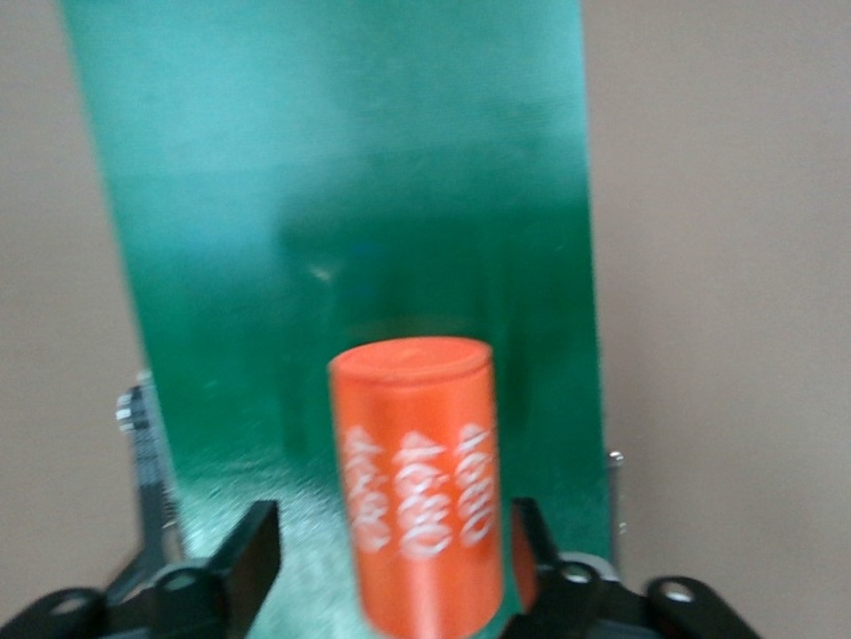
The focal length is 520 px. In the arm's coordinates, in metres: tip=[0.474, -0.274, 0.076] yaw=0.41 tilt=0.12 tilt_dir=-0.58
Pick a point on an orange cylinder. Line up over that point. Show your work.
Orange cylinder: pixel (412, 398)
Where the gripper would land: (397, 520)
Error right in the image ≈ 0.006 m
Error up in the image ≈ 0.051 m
Image right, in the arm's axes = (cos(yaw), sin(yaw)) = (cos(0.41), sin(0.41)) = (0.917, 0.399)
Image up, in the arm's axes = (-sin(yaw), cos(yaw)) = (-0.399, 0.917)
Move = error right · image right + error up · image up = 0.006 · (0.917, 0.399) + 0.051 · (-0.399, 0.917) = (-0.015, 0.049) m
New position = tip + move = (0.474, -0.274) + (-0.015, 0.049) = (0.459, -0.225) m
Distance to move = √((-0.015)² + 0.049²) = 0.051 m
Lined up before moving (within 0.02 m)? 0.051 ≥ 0.02, so no
